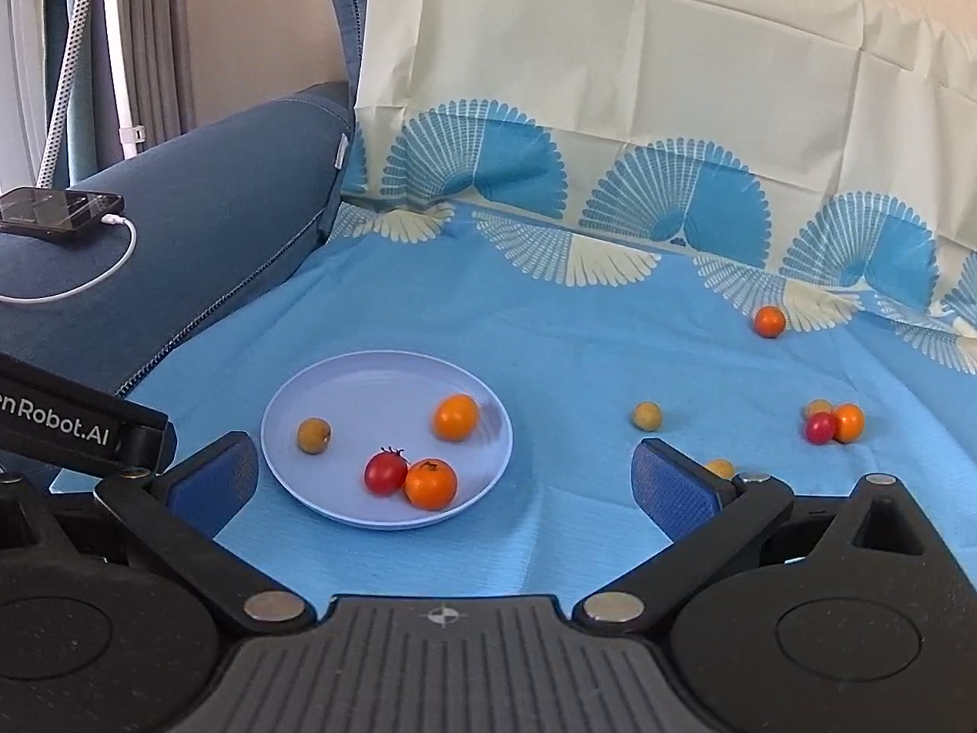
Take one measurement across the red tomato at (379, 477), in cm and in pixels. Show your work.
Actual size ≈ 3.4 cm
Edges: (366, 488), (404, 459)
Size in the image = √((404 − 366)² + (488 − 459)²) = 48 px
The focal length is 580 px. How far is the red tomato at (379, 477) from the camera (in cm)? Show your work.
Depth = focal length × actual size ÷ size in the image = 580 × 3.4 ÷ 48 = 41.1 cm
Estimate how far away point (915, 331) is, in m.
0.59
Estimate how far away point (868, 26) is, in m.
0.57
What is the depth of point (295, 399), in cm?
47.0
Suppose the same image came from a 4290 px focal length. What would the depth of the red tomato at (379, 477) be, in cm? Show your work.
Depth = focal length × actual size ÷ size in the image = 4290 × 3.4 ÷ 48 = 303.9 cm
